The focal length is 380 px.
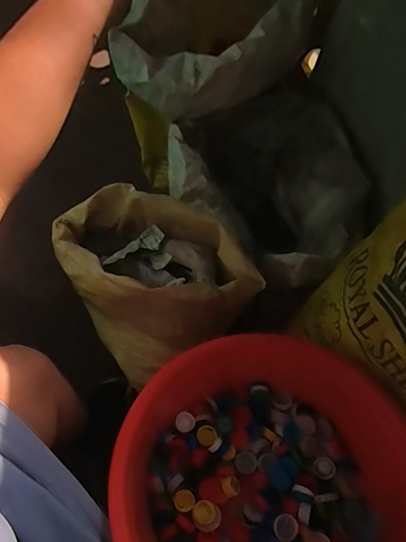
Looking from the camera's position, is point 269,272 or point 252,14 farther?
point 252,14

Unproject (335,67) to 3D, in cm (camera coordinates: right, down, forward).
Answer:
(24.2, -37.1, 83.3)

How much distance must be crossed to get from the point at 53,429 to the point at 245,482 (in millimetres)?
291

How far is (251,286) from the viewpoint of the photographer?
0.670 metres

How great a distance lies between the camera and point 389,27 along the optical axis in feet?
2.363

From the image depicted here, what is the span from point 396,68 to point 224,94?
30.9 centimetres

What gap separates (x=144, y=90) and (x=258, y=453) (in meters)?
0.738

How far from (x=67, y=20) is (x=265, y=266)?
52.5 centimetres

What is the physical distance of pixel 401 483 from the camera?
1.588 ft

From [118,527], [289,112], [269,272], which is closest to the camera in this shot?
[118,527]

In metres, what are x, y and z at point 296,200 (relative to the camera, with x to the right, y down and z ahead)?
(0.213, -0.152, 0.960)

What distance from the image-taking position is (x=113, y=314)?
71.1cm

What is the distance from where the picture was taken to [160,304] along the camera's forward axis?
2.040 feet

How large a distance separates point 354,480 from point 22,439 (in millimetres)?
459

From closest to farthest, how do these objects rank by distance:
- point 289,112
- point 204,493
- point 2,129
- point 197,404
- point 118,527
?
point 2,129
point 118,527
point 204,493
point 197,404
point 289,112

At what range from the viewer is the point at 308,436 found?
557 millimetres

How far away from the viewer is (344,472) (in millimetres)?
539

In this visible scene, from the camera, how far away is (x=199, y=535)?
1.536ft

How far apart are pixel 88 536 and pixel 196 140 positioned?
31.84 inches

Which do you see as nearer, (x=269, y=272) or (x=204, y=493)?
(x=204, y=493)

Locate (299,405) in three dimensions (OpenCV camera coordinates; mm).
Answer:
(149, 215, 582)

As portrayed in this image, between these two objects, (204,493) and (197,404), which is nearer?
(204,493)

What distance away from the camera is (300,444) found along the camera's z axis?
21.53 inches
